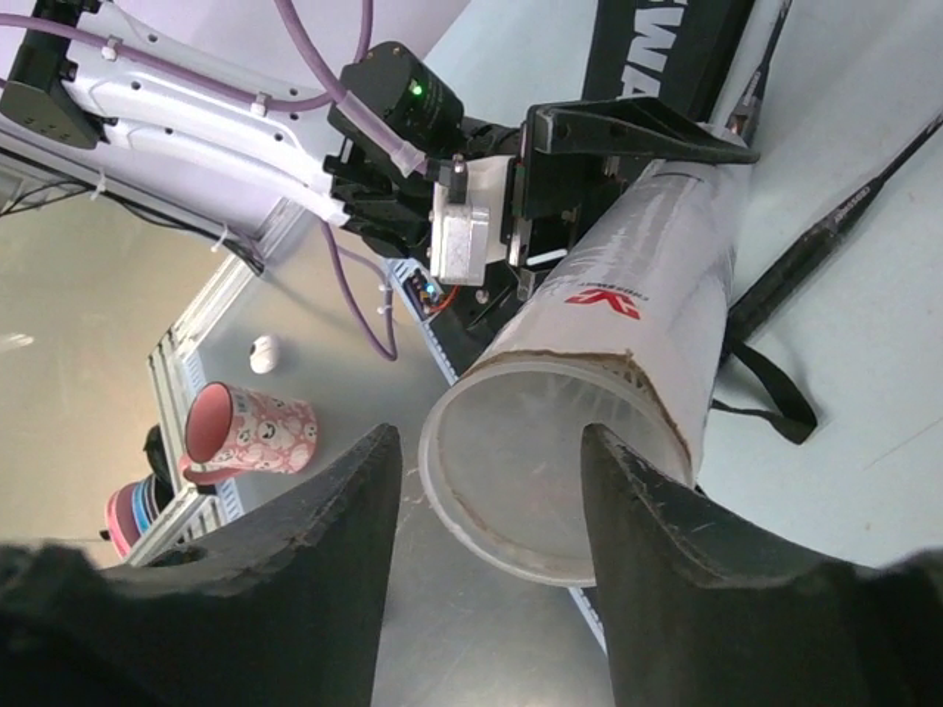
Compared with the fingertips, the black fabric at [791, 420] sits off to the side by eight inches right.
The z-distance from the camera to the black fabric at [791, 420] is seventeen inches.
